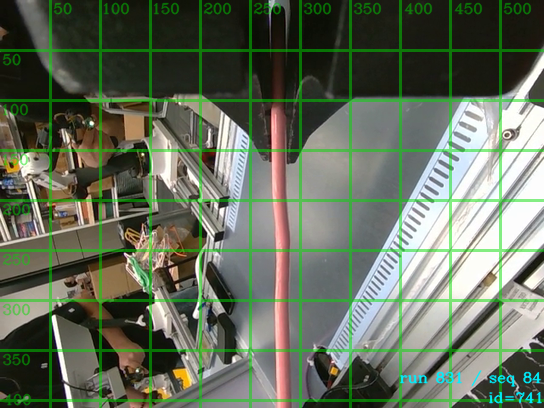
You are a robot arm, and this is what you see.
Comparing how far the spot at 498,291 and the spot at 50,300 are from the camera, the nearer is the spot at 498,291.
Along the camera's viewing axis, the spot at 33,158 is 88.1 cm out.
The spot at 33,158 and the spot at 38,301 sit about 453.5 cm from each other.
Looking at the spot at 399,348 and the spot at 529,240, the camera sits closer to the spot at 529,240.
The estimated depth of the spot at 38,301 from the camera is 439.1 cm.
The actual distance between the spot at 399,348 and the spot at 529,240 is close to 23.4 cm.
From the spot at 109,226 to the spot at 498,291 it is 498.6 cm.
